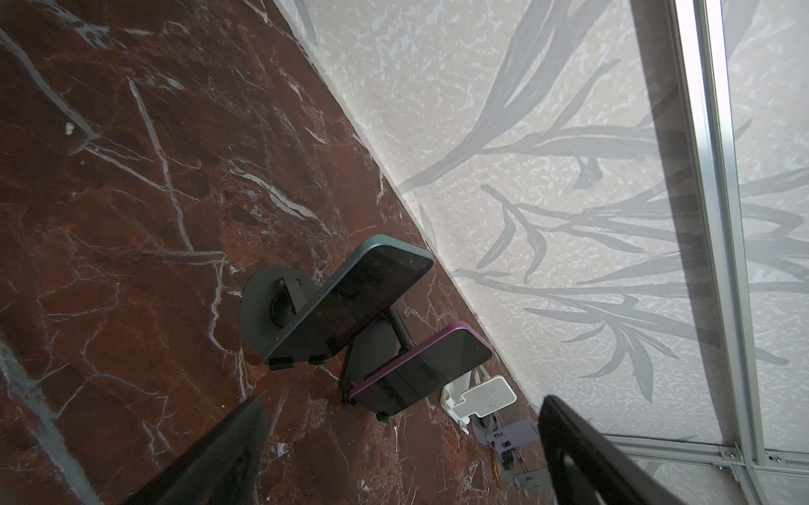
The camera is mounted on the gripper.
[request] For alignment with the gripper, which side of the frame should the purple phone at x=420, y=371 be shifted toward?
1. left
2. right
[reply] 1
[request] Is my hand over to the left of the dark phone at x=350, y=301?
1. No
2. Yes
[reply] 1
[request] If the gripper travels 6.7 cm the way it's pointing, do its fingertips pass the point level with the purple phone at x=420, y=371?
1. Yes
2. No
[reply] 2
